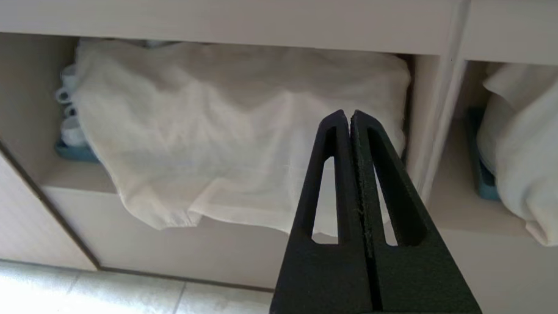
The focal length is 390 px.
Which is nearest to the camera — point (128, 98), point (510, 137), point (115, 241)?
point (510, 137)

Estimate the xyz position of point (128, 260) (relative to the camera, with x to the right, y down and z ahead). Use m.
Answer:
(-0.404, 0.280, 1.145)

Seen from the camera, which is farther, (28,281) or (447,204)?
(28,281)

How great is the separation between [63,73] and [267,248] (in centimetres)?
60.2

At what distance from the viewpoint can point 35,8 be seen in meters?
0.587

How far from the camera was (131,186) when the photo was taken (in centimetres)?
89.0

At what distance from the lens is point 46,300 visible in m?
1.204

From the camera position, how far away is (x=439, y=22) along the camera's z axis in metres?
0.467

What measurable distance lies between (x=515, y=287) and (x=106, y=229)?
3.203ft

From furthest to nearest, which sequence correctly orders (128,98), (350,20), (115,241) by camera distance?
(115,241) > (128,98) > (350,20)

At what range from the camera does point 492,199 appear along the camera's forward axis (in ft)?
2.616

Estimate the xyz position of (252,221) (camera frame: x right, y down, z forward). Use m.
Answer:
(-0.051, 0.131, 0.841)

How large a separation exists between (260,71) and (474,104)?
1.712ft

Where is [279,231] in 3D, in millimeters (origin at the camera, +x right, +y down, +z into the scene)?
(4, 161, 884)

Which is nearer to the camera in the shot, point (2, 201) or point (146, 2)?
point (146, 2)

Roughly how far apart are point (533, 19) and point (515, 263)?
0.563 meters

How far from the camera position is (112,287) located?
119.8cm

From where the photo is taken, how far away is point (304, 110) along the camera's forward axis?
2.454ft

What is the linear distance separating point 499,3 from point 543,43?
3.22 inches

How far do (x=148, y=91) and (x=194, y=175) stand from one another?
7.79 inches

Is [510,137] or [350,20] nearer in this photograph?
[350,20]

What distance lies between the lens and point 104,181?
3.075 ft

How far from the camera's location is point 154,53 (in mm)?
898
